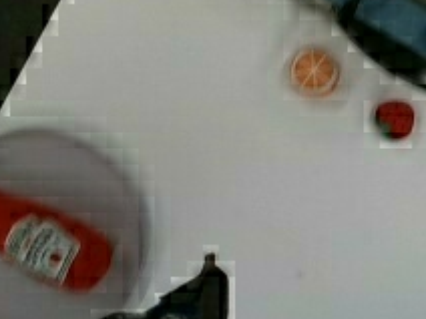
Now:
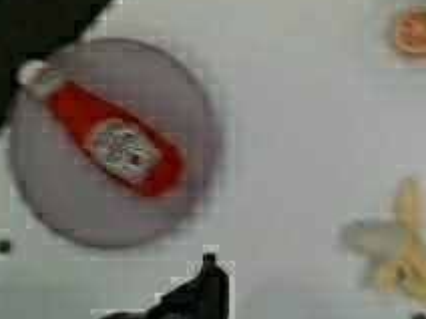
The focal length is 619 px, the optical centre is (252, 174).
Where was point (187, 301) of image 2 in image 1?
on the gripper
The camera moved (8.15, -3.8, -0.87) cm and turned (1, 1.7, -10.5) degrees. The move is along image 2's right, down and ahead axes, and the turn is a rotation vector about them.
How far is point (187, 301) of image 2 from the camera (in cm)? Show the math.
In image 1: it moves with the camera, so can't triangulate
Depth by eye ≈ 13.2 cm
